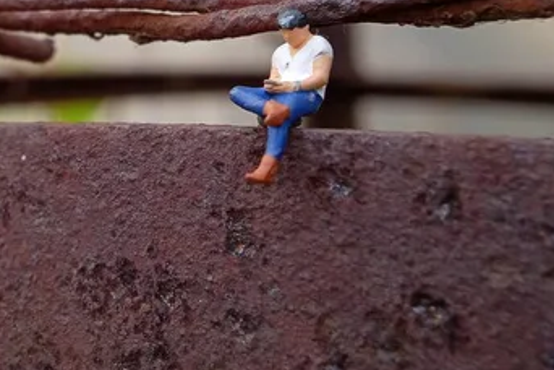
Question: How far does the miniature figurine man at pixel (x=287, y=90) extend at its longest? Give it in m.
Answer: Maybe 0.015 meters.

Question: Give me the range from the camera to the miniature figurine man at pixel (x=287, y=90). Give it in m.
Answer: Maybe 0.123 meters.

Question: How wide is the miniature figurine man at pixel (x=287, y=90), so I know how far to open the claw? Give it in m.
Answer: Probably around 0.008 meters.

